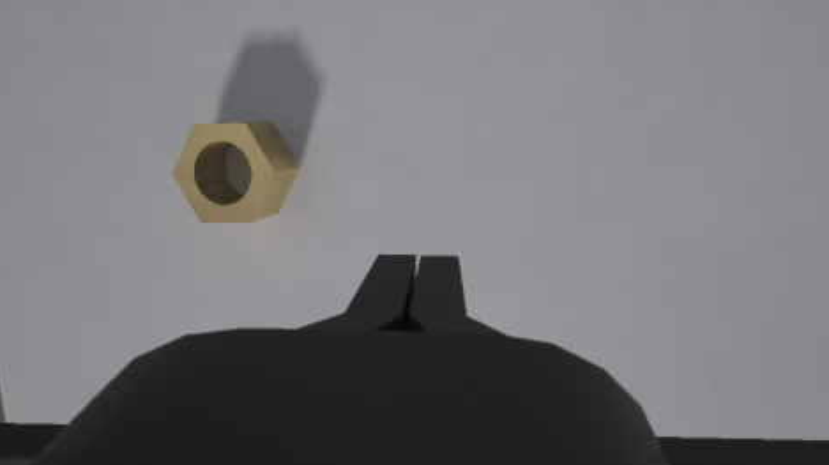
### Robot, how far are your fingertips from the nut near (212, 177)? (in cm) Roughly is fine.
Approx. 16 cm.

### Robot, how far are your fingertips from the surface at (575, 333)? (in cm) Roughly is fine.
Approx. 13 cm.

### Robot, how far are your fingertips from the surface at (669, 396)? (in cm) Roughly is fine.
Approx. 15 cm.

